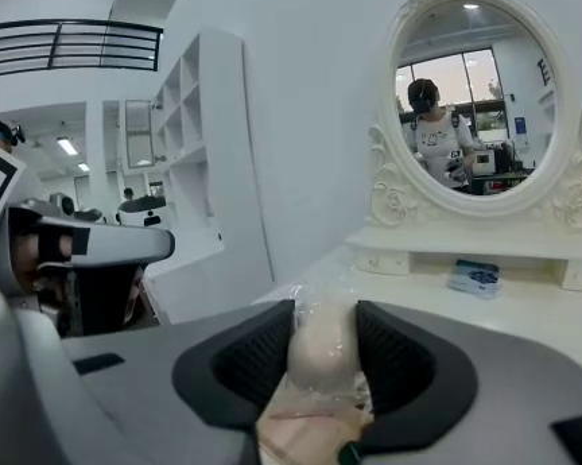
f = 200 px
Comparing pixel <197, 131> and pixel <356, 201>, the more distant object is pixel <197, 131>.
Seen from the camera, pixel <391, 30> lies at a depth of 36 centimeters.
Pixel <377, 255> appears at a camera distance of 51 centimeters.
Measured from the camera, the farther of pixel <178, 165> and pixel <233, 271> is pixel <178, 165>.
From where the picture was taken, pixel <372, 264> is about 52 centimeters away.
